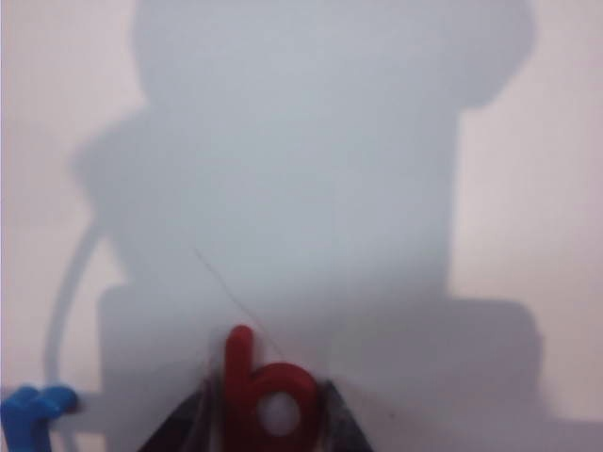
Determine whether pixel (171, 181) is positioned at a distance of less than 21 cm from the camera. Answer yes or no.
yes

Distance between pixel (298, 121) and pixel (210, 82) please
Approximately 1.9 cm.

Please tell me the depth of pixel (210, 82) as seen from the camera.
Somewhere near 8.5 cm.

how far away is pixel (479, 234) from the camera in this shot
8.7 cm or so.

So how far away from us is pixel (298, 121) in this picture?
8.5 cm from the camera.

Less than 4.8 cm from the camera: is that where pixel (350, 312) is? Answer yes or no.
no

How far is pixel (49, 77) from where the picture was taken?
I'd estimate 8.7 cm.

